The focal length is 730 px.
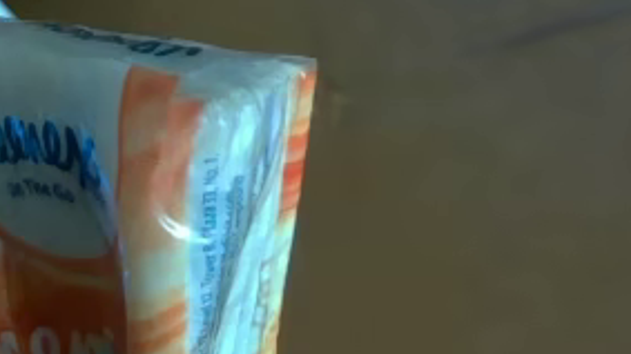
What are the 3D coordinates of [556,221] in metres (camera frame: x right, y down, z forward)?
(0.072, 0.014, 0.245)

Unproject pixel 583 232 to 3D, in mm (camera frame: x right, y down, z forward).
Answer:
(80, 17, 245)

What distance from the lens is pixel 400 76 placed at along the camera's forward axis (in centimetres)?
22.1

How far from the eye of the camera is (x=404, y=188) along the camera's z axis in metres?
0.250

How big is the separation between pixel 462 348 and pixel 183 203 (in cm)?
24.1

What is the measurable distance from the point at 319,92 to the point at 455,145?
0.044m

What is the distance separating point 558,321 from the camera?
275 millimetres

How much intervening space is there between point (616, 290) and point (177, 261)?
21.2 cm

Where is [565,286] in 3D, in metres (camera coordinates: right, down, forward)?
(0.080, 0.036, 0.262)

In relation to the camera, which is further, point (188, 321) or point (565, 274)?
point (565, 274)

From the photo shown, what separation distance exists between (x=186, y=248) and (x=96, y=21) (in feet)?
0.571

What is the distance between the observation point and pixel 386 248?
0.890 feet

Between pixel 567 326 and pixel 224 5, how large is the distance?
16.4 cm

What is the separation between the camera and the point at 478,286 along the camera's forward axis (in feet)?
0.895

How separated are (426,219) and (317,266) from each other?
5.1cm

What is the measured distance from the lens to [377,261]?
0.913 feet

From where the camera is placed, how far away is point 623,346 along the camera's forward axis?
275 millimetres

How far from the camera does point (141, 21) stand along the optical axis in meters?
0.228

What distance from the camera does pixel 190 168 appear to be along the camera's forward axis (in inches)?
3.01
